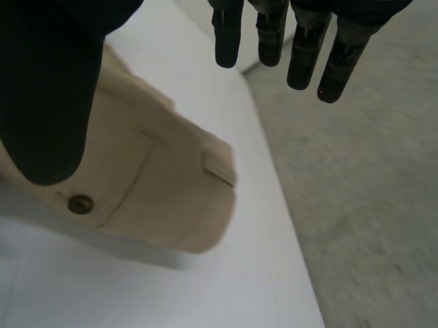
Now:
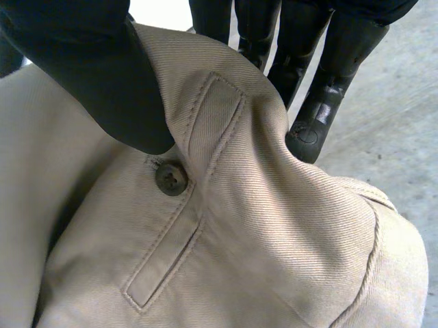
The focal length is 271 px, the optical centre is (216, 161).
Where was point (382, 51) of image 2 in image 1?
out of view
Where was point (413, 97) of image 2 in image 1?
out of view
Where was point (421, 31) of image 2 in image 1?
out of view
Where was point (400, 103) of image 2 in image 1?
out of view
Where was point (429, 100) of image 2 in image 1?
out of view
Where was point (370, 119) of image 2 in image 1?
out of view
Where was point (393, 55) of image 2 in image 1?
out of view
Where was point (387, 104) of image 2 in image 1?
out of view
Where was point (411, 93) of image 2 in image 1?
out of view
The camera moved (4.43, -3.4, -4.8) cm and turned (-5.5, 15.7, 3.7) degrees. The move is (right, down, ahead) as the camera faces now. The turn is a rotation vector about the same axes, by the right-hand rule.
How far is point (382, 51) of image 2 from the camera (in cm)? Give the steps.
In image 1: out of view, so can't triangulate
Estimated depth ≈ 61.6 cm
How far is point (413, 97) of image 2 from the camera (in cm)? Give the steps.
In image 1: out of view, so can't triangulate
Estimated depth ≈ 56.7 cm
